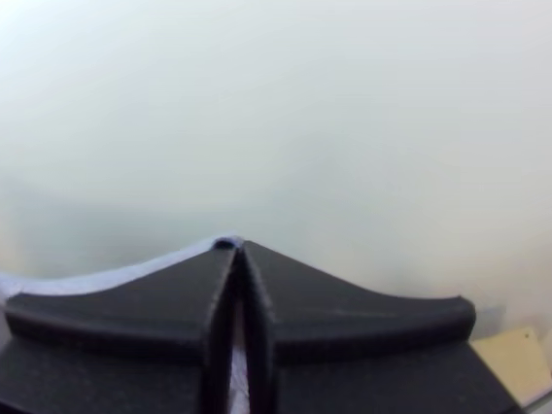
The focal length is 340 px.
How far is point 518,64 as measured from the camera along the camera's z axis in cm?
34.4

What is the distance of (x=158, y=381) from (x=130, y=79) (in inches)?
17.46

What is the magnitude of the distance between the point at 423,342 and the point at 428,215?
495 millimetres

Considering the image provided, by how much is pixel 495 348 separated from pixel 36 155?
0.89 metres

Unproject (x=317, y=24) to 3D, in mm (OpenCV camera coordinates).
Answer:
(53, -210, 348)

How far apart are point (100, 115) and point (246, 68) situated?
0.23 m

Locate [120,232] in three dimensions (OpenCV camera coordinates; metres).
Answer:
(-0.279, 0.053, 0.558)

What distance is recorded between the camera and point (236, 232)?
530 millimetres

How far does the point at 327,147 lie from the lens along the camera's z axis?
0.44 m

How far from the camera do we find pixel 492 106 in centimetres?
38.3

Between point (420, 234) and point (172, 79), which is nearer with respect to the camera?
point (172, 79)

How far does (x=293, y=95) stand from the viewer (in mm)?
400

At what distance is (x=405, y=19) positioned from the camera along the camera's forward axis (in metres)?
0.33

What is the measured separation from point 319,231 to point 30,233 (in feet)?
2.04

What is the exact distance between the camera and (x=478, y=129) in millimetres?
404

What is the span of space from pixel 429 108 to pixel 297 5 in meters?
0.21

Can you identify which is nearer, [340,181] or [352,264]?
[340,181]

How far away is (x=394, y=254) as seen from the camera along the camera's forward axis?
1.762 feet

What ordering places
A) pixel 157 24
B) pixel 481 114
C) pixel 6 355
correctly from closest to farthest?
pixel 6 355 → pixel 157 24 → pixel 481 114

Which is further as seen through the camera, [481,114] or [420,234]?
[420,234]

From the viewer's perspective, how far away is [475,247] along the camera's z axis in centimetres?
52.3

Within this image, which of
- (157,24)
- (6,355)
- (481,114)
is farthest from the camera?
(481,114)

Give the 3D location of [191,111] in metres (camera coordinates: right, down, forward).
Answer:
(-0.110, -0.125, 0.418)
